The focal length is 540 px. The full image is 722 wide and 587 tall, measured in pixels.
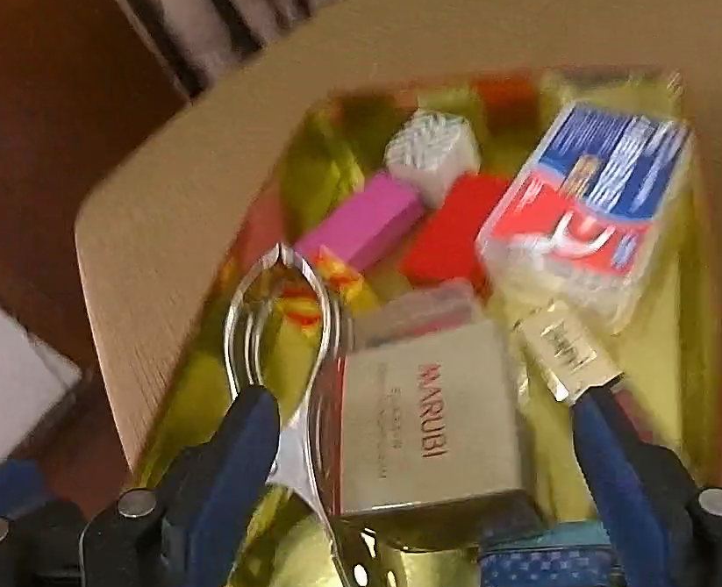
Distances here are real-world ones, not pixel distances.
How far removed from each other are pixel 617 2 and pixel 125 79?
0.75 m

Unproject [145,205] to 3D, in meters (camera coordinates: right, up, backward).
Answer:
(-0.164, 0.063, -0.379)

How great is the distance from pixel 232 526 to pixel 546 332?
12.8cm

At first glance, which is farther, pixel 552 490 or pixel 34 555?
pixel 552 490

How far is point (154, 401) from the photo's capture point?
0.854 ft

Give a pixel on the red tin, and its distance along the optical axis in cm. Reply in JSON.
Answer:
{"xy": [710, 274], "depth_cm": 17.3}

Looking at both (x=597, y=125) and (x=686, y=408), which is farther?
(x=597, y=125)

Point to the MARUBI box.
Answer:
[429,432]

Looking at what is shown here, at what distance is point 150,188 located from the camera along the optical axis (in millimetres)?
393

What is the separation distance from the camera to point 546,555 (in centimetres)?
14.2

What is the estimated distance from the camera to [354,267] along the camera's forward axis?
0.24 meters

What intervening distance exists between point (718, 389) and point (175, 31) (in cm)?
82.1

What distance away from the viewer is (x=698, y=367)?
161 mm

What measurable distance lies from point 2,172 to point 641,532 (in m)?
0.97

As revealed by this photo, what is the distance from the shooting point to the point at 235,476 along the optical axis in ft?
0.32

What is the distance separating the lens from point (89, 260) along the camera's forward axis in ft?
1.23

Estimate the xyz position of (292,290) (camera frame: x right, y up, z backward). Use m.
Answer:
(-0.030, 0.001, -0.232)

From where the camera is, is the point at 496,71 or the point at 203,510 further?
the point at 496,71

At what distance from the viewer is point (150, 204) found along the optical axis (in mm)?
378
